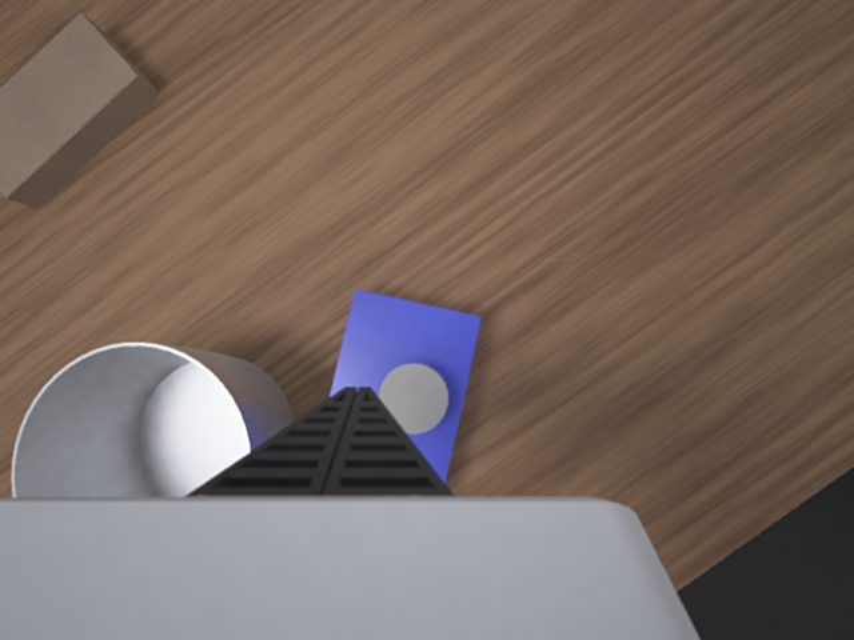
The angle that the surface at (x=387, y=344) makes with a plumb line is 90 degrees.
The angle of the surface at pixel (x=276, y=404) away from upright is 8 degrees.
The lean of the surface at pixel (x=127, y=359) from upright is 5 degrees.
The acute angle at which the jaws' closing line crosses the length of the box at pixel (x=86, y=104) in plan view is 43 degrees.
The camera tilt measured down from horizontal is 84 degrees.
